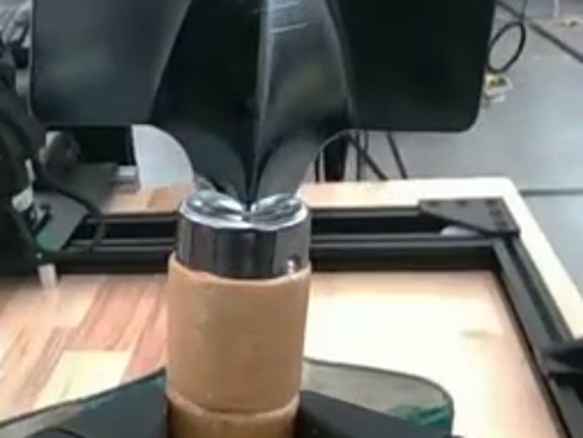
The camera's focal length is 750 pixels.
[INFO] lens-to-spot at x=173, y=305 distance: 8.9 cm
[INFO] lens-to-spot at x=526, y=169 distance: 317.4 cm
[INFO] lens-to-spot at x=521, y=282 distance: 49.0 cm
